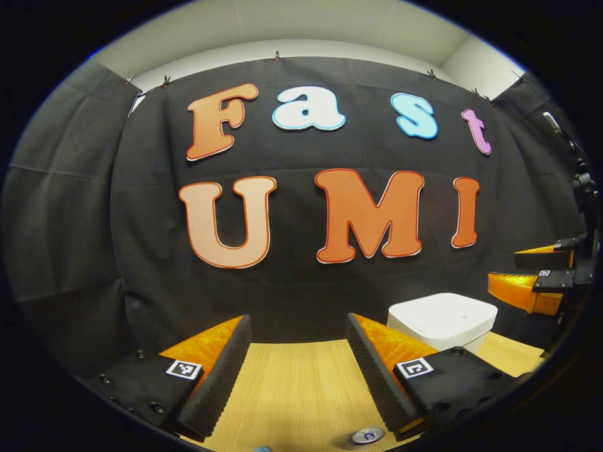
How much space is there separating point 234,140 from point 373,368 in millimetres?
636

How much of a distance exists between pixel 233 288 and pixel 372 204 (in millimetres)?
492

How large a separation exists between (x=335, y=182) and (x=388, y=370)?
0.513 meters

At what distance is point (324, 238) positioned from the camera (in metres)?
0.546

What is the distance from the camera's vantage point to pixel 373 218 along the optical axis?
0.538m

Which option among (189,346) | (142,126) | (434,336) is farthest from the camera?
(142,126)

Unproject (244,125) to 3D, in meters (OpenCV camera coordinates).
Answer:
(-0.170, -0.352, 0.527)

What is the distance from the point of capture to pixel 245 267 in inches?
21.70

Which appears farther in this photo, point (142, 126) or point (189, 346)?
point (142, 126)

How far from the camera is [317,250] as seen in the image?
54.8 cm

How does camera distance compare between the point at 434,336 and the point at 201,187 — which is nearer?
the point at 434,336

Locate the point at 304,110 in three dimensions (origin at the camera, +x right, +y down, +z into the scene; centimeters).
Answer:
(1.2, -40.4, 52.2)

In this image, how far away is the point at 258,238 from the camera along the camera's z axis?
544mm

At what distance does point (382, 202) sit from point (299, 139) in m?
0.309

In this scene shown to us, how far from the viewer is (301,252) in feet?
1.804

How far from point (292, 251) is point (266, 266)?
8.9cm

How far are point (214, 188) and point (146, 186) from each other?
264 mm

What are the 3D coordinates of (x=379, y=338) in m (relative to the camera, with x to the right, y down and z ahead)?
(0.048, 0.077, 0.097)

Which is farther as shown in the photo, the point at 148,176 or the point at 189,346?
the point at 148,176

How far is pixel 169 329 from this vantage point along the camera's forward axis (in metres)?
0.489

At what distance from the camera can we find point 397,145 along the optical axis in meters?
0.532

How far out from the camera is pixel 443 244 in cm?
54.2

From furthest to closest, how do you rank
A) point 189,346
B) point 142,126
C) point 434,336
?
point 142,126 → point 434,336 → point 189,346
